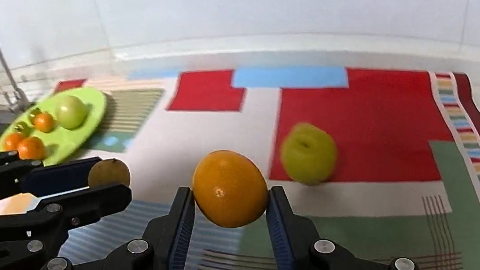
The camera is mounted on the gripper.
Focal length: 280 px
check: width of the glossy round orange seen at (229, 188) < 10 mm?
No.
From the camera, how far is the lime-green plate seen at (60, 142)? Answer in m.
0.34 m.
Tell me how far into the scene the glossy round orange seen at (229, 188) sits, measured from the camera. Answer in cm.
11 cm.
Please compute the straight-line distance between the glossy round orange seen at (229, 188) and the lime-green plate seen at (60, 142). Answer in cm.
34 cm.
